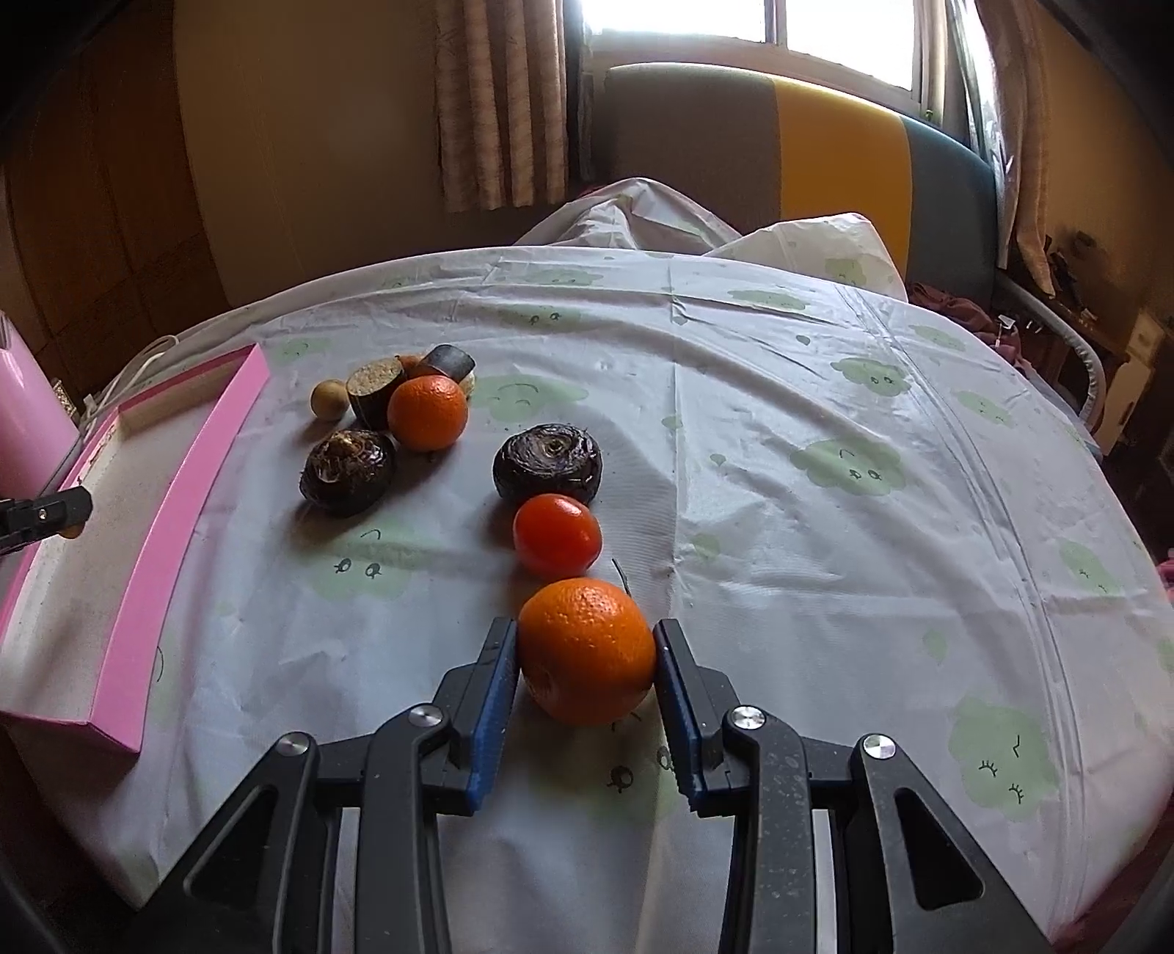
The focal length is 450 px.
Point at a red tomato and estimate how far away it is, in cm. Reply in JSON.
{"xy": [557, 533], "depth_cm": 14.7}
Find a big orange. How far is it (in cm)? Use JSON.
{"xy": [585, 649], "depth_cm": 10.4}
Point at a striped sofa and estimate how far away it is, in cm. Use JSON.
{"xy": [807, 169], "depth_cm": 71.0}
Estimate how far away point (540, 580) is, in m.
0.16
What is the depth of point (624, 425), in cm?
21.8
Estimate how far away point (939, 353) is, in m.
0.29
